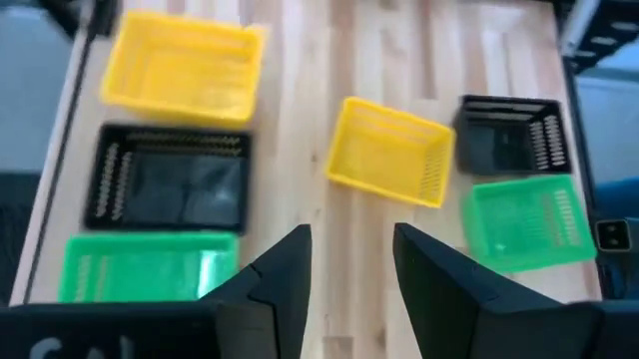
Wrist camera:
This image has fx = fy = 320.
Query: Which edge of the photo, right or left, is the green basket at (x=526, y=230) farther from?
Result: left
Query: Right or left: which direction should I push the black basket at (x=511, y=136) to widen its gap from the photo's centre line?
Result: right
